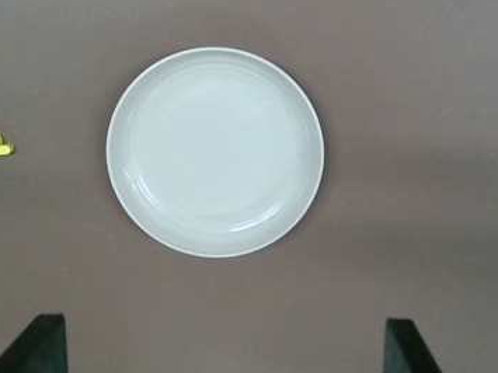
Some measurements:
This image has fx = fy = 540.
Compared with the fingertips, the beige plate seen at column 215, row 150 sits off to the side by 3 centimetres left.
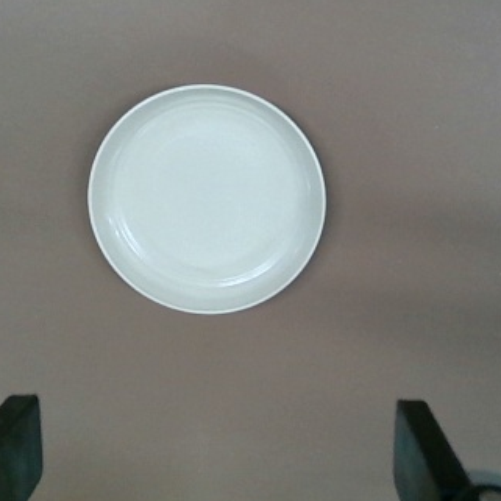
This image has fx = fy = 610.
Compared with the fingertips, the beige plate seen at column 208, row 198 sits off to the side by 3 centimetres left.
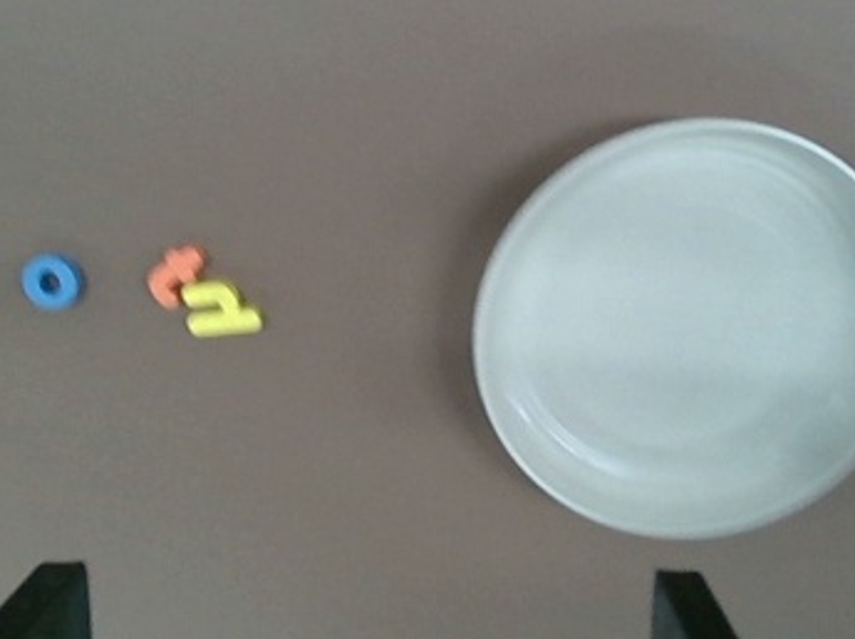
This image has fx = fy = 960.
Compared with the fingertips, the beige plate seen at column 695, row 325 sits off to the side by 13 centimetres right.
